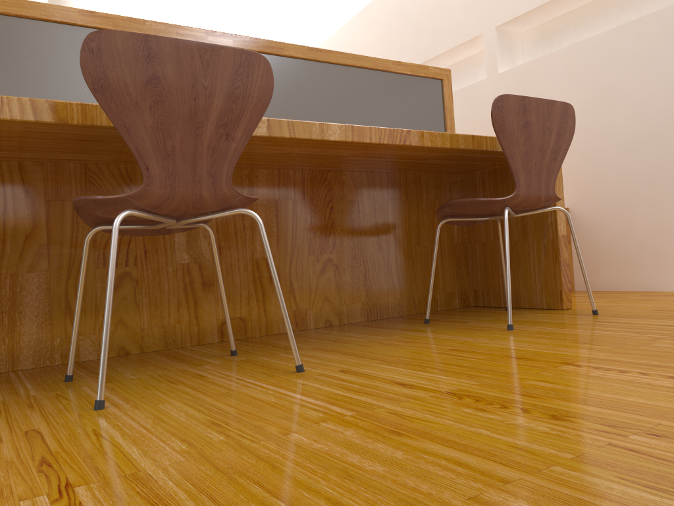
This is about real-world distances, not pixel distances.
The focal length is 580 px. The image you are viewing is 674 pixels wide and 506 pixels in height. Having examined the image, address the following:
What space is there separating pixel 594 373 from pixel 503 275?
115 cm

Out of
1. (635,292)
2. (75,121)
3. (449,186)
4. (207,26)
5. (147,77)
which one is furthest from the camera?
(207,26)

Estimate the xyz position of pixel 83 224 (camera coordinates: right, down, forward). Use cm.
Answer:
(-72, -8, 165)

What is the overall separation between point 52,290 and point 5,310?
12 cm

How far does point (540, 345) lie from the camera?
138 cm

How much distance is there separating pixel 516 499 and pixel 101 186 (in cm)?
148

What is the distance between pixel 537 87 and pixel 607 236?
2.83ft

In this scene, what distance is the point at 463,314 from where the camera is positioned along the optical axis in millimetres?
2172

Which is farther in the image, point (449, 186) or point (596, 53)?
point (596, 53)

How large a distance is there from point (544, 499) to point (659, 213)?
238 cm

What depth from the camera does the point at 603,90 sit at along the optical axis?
8.96 ft

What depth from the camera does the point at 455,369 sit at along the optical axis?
1.16 m

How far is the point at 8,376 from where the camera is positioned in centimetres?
146

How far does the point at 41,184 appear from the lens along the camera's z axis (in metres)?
1.60

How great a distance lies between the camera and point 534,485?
57 centimetres

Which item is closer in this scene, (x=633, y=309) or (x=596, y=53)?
(x=633, y=309)

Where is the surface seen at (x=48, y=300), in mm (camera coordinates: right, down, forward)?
(-789, 130, 1595)

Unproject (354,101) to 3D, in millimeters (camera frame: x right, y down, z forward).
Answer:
(67, -583, 2243)

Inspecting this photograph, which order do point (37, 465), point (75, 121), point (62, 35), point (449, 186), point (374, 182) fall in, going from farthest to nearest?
point (449, 186) > point (374, 182) > point (62, 35) > point (75, 121) > point (37, 465)

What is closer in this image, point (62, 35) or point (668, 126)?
point (62, 35)

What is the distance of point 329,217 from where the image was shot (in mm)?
2101

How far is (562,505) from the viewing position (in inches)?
20.6

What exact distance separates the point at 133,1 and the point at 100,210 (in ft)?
19.7
